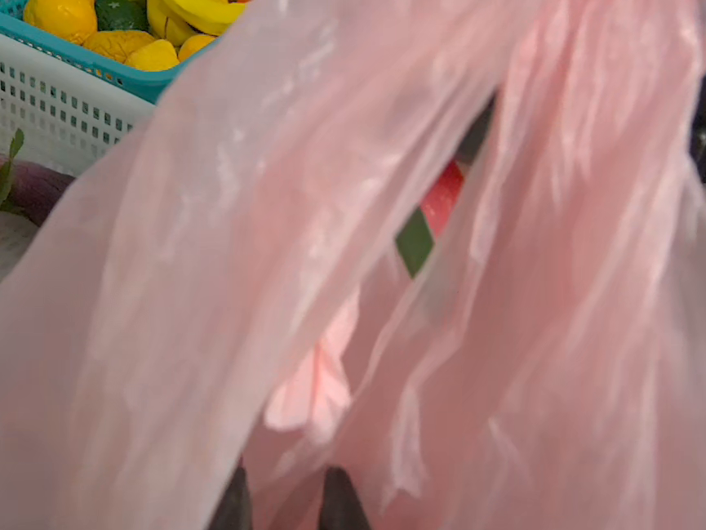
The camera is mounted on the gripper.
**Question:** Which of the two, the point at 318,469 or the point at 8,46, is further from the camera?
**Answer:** The point at 8,46.

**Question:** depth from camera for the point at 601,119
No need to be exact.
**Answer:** That's 7 cm.

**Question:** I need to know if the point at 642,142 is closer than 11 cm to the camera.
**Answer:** Yes.

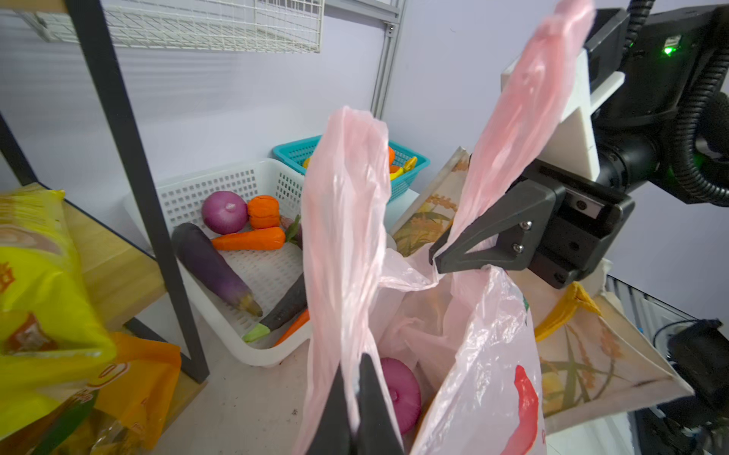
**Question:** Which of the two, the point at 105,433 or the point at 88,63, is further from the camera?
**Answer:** The point at 105,433.

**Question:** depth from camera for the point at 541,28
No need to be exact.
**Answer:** That's 8 cm.

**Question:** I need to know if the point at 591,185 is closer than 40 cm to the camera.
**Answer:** Yes.

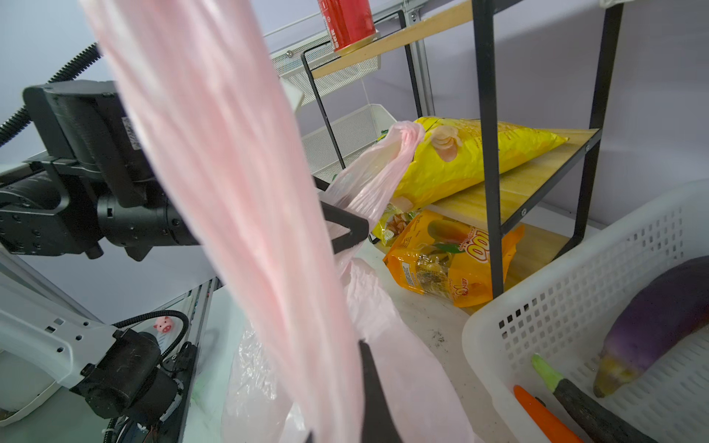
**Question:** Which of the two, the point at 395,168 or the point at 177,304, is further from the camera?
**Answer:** The point at 177,304.

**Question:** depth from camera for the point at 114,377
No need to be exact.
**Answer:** That's 33 cm.

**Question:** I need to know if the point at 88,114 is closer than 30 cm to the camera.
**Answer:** Yes.

